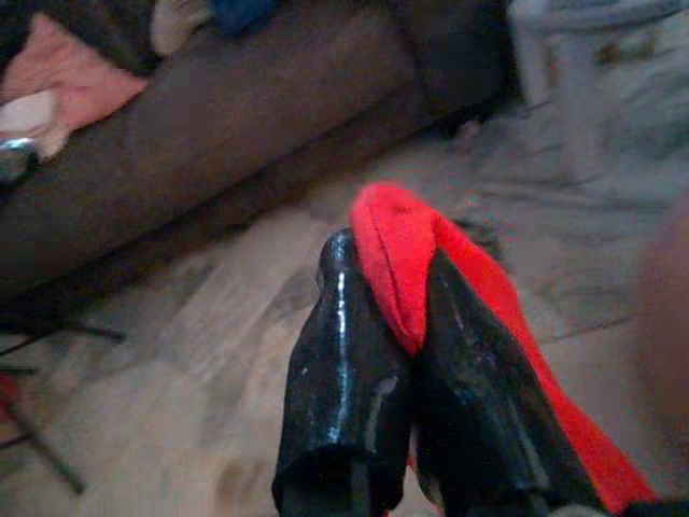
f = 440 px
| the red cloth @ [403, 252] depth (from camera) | 6.8 cm |
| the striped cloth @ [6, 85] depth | striped cloth not visible |
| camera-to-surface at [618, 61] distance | 99.5 cm |
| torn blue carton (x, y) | no torn blue carton in this image |
